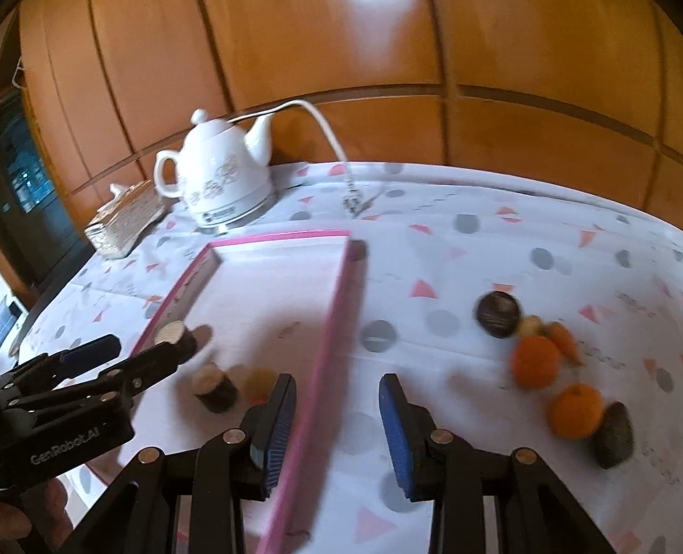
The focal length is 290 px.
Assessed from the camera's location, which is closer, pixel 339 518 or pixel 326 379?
pixel 339 518

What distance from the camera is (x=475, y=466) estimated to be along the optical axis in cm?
5.8

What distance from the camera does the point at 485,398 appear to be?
176mm

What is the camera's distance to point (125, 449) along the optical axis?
17.0 centimetres

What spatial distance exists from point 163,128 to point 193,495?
0.738 m

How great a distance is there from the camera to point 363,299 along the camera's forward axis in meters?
0.264

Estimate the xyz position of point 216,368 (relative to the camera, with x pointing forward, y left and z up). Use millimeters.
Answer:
(198, 95, -68)

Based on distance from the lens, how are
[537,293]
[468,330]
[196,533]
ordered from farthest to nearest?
[537,293], [468,330], [196,533]

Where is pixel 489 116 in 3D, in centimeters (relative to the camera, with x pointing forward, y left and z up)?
(34.4, -21.8, 24.4)

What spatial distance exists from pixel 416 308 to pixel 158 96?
2.254ft

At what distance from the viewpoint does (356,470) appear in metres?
0.153

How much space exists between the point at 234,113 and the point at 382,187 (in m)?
0.323

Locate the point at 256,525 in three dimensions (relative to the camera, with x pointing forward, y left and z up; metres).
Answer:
(0.126, 0.054, -0.154)

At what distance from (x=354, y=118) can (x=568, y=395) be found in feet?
1.494

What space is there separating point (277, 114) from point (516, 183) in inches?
16.12

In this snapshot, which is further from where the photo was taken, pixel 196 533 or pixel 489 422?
pixel 489 422

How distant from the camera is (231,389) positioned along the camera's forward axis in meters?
0.198

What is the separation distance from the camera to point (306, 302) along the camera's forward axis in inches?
10.73

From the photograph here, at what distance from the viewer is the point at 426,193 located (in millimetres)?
403

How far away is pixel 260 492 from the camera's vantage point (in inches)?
2.17

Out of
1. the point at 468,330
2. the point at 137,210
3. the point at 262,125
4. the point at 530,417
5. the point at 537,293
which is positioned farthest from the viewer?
the point at 137,210

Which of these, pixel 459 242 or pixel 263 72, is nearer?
pixel 459 242

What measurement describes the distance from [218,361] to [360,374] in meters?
0.127
